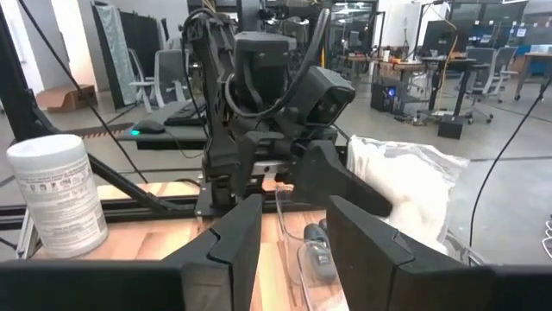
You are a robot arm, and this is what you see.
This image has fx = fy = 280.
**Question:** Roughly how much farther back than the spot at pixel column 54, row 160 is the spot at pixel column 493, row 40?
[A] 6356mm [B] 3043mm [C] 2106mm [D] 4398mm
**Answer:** D

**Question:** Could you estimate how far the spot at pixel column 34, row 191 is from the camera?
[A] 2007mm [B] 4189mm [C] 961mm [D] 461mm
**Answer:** D

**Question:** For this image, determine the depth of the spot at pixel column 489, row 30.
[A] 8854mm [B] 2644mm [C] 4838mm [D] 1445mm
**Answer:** C

